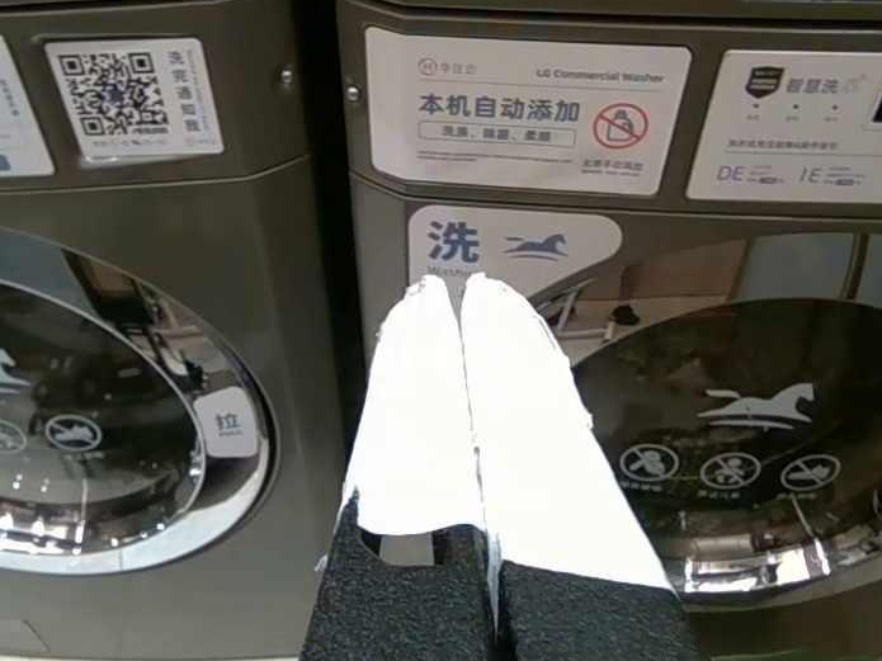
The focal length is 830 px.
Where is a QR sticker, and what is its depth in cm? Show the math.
Position in the image: (135, 81)
Edge pixels: (64, 103), (209, 92)
Size in pixels = sqrt((209 - 64)^2 + (103 - 92)^2) = 145 px
Physical size: about 10.0 cm
Depth = focal length * physical size / size in pixels = 830 * 10.0 / 145 = 57.2 cm
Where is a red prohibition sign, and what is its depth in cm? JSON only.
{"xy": [619, 123], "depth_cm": 52.6}
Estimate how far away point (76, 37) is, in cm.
52.4
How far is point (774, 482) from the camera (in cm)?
82.5
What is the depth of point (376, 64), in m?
0.52
